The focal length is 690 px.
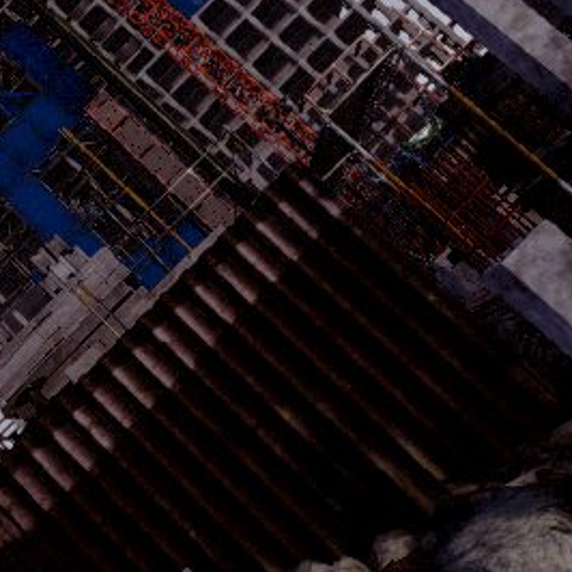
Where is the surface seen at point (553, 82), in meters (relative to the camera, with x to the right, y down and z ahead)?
(4.33, -3.31, 13.49)

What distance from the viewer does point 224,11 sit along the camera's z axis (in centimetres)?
8330

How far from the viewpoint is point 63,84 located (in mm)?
78365

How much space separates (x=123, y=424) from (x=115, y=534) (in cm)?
187

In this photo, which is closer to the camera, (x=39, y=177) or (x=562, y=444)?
(x=562, y=444)

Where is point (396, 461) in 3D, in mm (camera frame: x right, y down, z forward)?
(1755, 2921, 11627)

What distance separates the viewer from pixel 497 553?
7.63 metres

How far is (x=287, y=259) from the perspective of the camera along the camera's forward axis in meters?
12.1

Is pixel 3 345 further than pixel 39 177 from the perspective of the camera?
No

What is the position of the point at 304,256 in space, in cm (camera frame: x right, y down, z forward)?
(22, -44, 1215)

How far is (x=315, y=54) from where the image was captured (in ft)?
262

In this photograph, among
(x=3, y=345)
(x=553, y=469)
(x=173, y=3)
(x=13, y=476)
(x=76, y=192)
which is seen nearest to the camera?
(x=553, y=469)

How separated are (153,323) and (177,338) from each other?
0.48m

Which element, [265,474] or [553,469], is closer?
[553,469]

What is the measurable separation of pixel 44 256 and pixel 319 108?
2391 inches

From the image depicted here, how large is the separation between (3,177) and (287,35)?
3486cm

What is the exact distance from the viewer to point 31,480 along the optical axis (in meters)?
11.0

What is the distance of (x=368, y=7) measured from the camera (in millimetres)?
83736

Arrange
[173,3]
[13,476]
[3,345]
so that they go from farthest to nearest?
1. [173,3]
2. [3,345]
3. [13,476]

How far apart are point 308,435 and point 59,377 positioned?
20.1ft

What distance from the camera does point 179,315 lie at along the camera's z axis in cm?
1171

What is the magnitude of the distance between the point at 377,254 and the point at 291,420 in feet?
10.2

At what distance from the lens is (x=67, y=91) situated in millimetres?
78235
